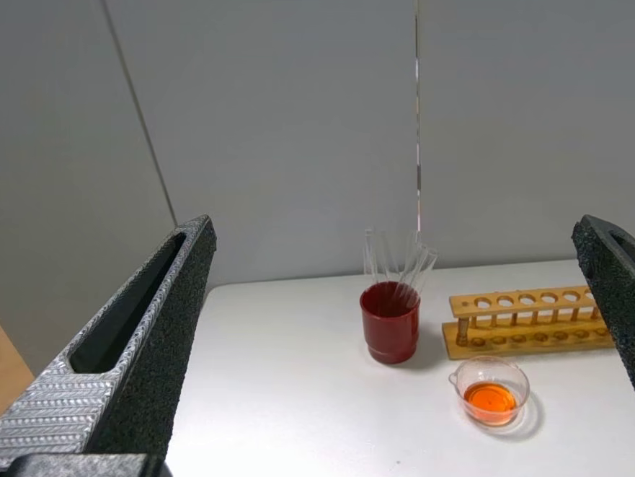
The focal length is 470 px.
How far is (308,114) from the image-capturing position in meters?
0.69

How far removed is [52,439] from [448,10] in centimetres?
66.0

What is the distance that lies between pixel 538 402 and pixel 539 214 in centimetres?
33.3

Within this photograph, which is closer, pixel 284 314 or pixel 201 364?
pixel 201 364

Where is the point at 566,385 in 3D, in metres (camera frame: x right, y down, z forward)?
(0.317, 0.187, 0.560)

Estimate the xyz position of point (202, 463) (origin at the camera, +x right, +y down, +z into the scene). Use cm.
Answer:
(-13.3, 26.4, 55.4)

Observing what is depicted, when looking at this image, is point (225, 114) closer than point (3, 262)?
Yes

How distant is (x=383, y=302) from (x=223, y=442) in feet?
0.89

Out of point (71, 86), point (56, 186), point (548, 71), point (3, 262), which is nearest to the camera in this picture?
point (548, 71)

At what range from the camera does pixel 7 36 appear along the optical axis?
26.09 inches

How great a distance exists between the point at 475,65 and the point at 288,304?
46.8 centimetres

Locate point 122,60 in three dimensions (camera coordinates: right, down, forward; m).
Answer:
(-0.267, -0.246, 0.668)

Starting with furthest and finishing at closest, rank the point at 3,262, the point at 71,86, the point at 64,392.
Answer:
the point at 3,262
the point at 71,86
the point at 64,392

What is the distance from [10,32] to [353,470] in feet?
2.34

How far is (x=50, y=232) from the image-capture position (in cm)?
83.4

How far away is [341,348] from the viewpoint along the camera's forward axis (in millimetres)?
680

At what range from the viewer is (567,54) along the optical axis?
0.62 meters

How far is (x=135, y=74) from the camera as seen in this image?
67.5cm

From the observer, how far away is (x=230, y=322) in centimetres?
76.8

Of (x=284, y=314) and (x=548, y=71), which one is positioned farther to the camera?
(x=284, y=314)

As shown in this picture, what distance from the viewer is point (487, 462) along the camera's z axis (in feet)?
1.62

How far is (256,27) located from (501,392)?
1.876ft

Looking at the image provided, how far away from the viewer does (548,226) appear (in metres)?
0.76
